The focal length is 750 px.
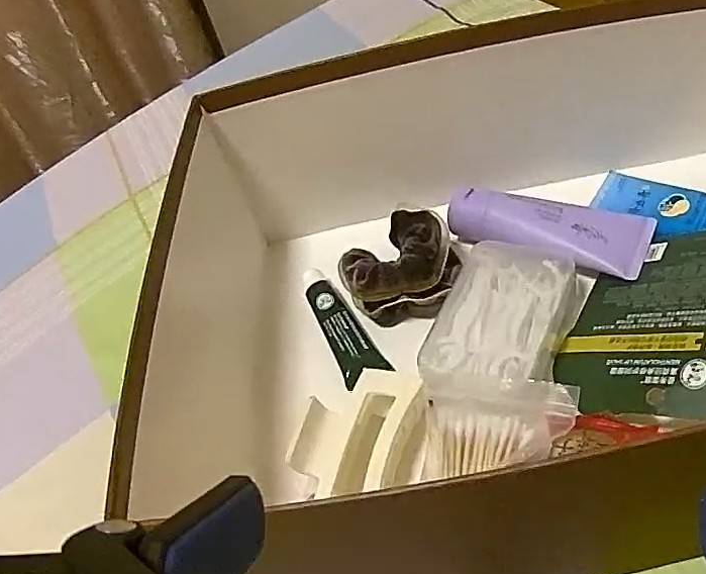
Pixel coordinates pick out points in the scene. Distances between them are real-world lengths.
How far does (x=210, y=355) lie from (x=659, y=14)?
0.917 ft

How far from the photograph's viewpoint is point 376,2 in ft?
2.13

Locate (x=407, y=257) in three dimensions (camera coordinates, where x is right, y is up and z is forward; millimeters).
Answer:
(28, 15, 385)

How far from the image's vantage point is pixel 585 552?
9.93 inches

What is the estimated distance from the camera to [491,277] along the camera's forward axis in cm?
37.1

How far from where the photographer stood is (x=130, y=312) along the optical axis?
0.47m

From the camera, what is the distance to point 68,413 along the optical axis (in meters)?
0.43

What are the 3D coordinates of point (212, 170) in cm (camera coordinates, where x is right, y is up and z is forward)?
(-7.6, 6.2, 39.8)

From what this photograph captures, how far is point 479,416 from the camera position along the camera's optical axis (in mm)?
318

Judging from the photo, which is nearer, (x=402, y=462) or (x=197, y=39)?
(x=402, y=462)

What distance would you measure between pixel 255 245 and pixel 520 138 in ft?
0.54

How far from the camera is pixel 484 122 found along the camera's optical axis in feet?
1.32

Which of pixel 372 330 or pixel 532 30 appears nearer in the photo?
pixel 532 30

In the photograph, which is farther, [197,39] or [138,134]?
[197,39]

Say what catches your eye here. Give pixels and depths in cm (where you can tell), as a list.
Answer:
- clear plastic case (498, 305)
- dark scrunchie (402, 264): 38.3 cm
- brown box (498, 518): 22.4 cm

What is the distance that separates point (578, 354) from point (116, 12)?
52.45 inches

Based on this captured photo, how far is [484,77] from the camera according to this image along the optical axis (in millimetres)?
380

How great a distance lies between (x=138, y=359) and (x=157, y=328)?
0.02 m
